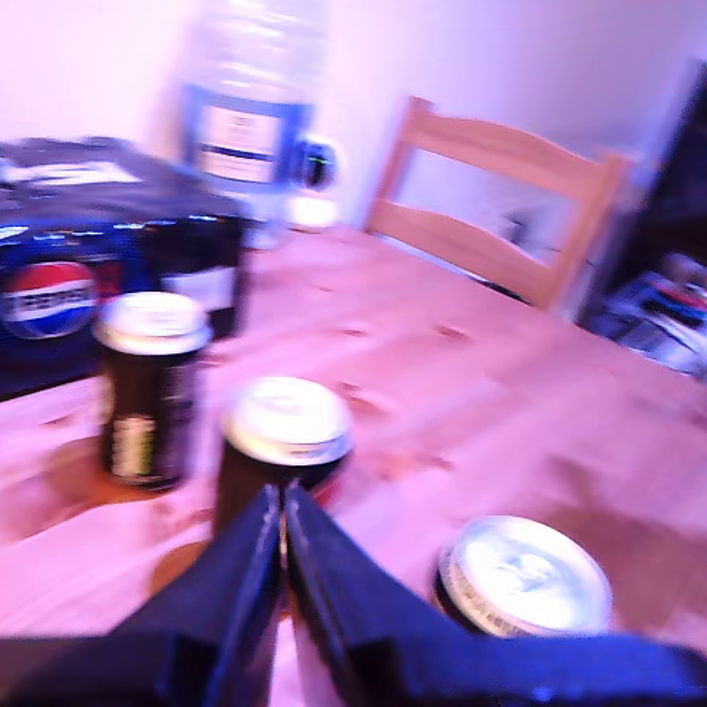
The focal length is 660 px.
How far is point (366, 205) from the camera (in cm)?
112.8
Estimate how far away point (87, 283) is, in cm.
48.9
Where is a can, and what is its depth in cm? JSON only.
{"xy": [152, 335], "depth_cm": 37.1}
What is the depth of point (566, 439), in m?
0.55
